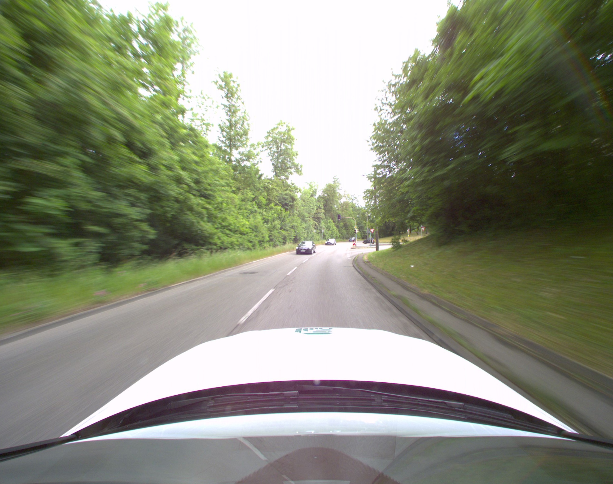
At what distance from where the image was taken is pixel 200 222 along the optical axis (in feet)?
39.0

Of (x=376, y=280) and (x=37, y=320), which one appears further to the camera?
(x=376, y=280)

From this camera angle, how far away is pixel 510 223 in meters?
8.21

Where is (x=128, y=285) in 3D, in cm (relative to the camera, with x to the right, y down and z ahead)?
(-503, 121, 631)

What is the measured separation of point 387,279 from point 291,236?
25.4 meters

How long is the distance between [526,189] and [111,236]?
13214mm

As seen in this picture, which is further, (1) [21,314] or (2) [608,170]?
(2) [608,170]

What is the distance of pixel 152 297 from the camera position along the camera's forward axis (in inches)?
253

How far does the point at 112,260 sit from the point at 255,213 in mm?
14371

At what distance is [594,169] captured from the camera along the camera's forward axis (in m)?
6.11

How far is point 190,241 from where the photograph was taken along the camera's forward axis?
14.4 meters

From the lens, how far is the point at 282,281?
864 centimetres

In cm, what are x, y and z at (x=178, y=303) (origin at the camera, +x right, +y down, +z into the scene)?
(-333, 155, 576)

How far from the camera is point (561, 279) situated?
14.1 feet

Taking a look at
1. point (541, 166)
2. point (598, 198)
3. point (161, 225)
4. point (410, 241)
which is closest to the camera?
point (598, 198)

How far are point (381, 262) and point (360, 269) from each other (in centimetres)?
164

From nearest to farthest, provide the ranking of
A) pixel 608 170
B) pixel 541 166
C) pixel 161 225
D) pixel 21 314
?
pixel 21 314 < pixel 608 170 < pixel 541 166 < pixel 161 225

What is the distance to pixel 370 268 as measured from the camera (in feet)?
37.7

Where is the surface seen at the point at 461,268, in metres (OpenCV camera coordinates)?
(4.48, 0.83, 6.81)

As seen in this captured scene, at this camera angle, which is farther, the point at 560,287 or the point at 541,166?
the point at 541,166

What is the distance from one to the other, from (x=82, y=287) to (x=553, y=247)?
11099 mm

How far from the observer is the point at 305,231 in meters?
37.3

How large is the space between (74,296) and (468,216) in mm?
14270
